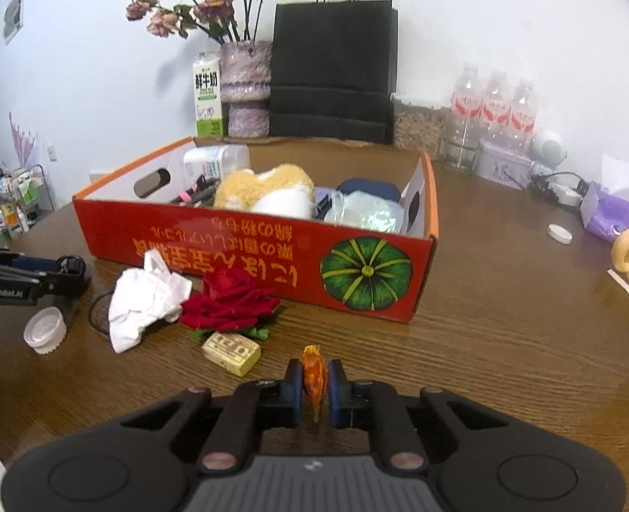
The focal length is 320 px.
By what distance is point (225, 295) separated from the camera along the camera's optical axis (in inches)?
7.53

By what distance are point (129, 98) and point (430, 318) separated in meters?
1.166

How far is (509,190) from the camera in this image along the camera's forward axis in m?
0.502

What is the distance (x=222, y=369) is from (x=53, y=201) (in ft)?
6.376

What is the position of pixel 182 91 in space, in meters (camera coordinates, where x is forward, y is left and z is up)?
(0.823, 0.396, 0.510)

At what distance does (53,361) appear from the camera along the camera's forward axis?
0.176 meters

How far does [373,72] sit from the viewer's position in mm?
542

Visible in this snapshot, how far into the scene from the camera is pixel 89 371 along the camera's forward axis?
17.3 cm

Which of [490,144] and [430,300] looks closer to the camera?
[430,300]

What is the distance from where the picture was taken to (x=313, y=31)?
0.539m

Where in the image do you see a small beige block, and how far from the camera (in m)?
(232, 353), 0.182 m

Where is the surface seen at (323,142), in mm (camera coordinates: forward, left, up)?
(391, -12, 145)

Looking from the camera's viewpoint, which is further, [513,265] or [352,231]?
[513,265]

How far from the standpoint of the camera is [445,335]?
212 mm

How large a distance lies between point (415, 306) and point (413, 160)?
0.229 metres

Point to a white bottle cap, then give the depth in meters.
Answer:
[45, 329], 0.188 meters

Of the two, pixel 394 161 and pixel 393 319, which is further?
pixel 394 161

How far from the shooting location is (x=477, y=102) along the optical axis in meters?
0.546

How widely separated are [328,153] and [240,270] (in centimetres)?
24.3
